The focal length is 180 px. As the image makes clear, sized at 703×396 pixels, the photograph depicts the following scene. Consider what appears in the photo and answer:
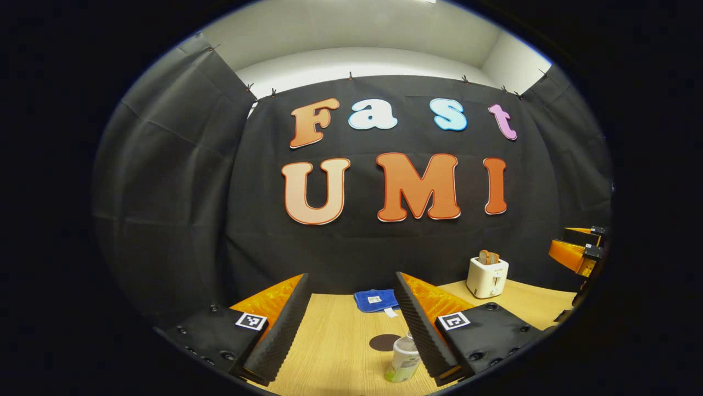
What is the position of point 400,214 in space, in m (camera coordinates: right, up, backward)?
(0.186, -0.059, -0.632)

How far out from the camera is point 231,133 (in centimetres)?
77.6

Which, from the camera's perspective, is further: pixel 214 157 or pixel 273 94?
pixel 273 94

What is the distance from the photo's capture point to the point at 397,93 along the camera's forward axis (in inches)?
30.32

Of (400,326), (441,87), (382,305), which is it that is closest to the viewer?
(400,326)

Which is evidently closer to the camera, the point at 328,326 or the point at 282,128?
the point at 328,326

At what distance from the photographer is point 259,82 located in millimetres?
1015

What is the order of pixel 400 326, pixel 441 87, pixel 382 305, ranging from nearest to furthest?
pixel 400 326 → pixel 382 305 → pixel 441 87

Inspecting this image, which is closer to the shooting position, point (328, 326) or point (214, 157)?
point (328, 326)

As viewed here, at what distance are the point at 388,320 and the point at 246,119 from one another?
1.423 meters

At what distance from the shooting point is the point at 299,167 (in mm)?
726

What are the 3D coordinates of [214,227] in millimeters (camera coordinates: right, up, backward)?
(-615, -136, -610)

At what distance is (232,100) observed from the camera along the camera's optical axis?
2.487 feet

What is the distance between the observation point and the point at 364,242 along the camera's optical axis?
25.35 inches

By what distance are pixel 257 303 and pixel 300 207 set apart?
2.033 ft

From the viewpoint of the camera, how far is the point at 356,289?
0.648 metres

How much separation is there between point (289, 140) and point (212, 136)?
16.91 inches

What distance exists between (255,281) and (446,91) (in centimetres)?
155.9

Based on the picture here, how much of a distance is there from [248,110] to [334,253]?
3.899 ft

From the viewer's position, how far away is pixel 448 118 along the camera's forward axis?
68.3 cm

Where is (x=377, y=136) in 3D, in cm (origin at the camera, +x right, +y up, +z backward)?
(11.5, 32.1, -71.6)

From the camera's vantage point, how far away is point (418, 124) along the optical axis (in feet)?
2.297

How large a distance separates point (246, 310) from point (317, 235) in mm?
599
